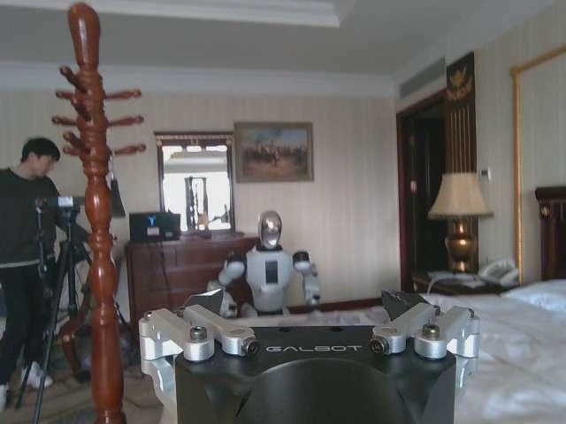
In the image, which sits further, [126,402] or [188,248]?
[188,248]

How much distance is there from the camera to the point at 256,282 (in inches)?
82.58

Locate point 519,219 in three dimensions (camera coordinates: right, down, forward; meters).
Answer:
(1.566, 0.019, 2.312)

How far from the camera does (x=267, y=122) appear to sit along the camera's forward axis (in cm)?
354.3

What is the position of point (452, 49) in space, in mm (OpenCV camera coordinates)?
(1384, -1392, 2866)

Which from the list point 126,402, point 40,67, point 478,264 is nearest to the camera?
point 126,402

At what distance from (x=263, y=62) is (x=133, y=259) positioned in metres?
2.129

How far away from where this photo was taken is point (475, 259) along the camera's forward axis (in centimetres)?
264.3

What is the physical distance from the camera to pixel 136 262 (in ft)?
9.392

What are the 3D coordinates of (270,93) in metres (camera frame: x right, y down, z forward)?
(-0.154, -1.262, 3.550)

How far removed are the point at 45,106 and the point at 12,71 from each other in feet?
1.255

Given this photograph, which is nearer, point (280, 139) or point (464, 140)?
point (464, 140)

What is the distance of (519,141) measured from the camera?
2289mm

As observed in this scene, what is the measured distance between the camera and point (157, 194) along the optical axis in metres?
3.321

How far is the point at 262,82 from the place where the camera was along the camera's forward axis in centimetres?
353.0

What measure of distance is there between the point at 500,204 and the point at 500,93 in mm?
781

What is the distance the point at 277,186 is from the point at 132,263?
1.554 meters

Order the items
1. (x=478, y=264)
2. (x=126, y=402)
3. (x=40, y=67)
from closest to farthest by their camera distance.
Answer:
(x=126, y=402), (x=478, y=264), (x=40, y=67)

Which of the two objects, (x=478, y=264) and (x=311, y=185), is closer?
(x=478, y=264)

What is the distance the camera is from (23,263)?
7.313ft

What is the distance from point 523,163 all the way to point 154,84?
10.327ft

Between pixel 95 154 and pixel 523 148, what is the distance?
2477mm

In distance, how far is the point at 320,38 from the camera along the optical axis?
9.348 ft
